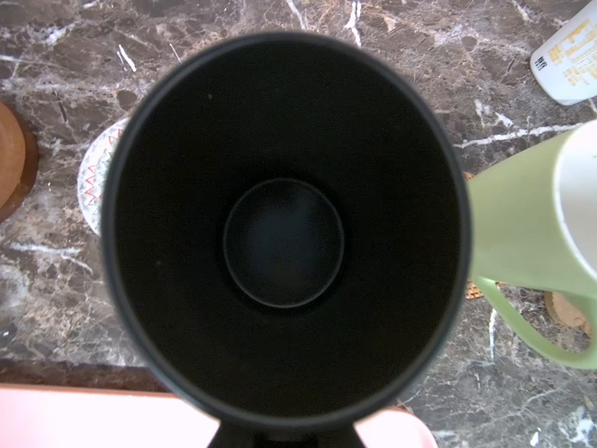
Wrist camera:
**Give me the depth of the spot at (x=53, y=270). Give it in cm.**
Roughly 17.7 centimetres.

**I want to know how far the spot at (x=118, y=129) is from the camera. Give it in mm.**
190 millimetres, roughly.

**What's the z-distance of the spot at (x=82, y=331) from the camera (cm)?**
17.5 centimetres, roughly.

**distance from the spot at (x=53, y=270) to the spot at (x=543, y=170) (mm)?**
approx 310 millimetres

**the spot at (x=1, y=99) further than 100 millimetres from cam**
Yep

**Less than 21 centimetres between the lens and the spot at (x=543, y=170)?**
Yep

